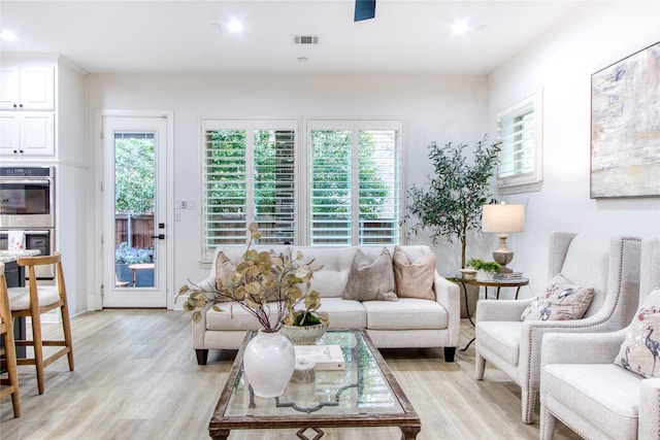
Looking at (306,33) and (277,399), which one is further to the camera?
(306,33)

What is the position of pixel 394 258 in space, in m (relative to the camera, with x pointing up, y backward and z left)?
(-0.33, -3.73, -0.56)

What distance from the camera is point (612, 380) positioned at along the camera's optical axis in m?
1.88

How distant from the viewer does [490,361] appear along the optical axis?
2.78 m

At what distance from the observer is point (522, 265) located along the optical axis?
14.0ft

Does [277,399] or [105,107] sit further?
[105,107]

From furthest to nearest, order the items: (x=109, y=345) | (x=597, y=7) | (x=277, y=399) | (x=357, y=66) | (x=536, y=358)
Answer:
(x=357, y=66)
(x=109, y=345)
(x=597, y=7)
(x=536, y=358)
(x=277, y=399)

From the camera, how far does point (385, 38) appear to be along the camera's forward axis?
158 inches

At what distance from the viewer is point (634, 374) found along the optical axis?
6.35 feet

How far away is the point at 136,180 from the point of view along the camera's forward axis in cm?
504

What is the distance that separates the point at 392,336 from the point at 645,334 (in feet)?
5.54

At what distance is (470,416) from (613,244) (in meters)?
1.25

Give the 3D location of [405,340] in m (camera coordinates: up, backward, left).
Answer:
(-0.93, -3.28, -0.58)

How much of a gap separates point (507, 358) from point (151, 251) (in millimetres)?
4088

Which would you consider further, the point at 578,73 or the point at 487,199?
the point at 487,199

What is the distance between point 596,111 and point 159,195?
442cm

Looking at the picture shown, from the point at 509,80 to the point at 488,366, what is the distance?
299 centimetres

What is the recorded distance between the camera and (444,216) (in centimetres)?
473

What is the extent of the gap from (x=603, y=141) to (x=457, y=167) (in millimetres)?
1772

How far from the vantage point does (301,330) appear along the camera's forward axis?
2197mm

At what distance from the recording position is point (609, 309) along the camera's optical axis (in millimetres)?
2352

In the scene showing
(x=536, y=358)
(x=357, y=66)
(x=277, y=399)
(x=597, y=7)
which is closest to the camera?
(x=277, y=399)

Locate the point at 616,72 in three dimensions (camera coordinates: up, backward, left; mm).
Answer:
(991, -2865, -1923)
